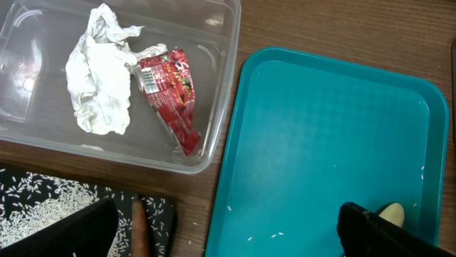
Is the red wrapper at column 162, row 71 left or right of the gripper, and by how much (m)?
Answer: Left by 0.085 metres.
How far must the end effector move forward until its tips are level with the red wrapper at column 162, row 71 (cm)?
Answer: 22.6 centimetres.
